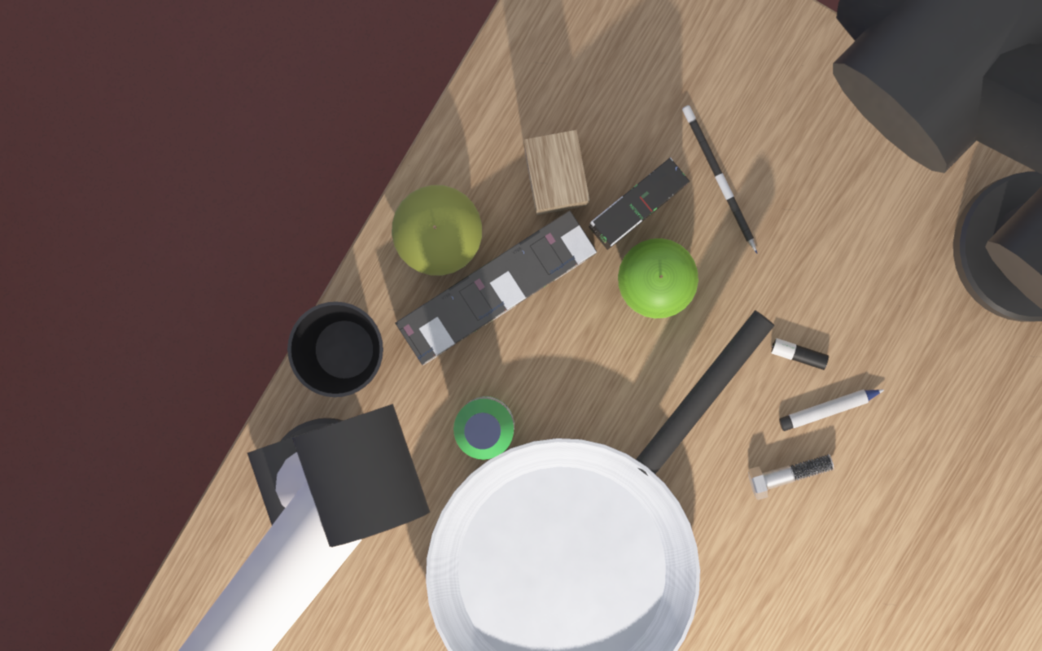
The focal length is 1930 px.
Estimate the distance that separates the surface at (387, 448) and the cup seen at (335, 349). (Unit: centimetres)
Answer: About 43 cm.
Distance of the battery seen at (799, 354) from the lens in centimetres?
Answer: About 172 cm.
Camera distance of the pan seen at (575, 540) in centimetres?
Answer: About 173 cm.
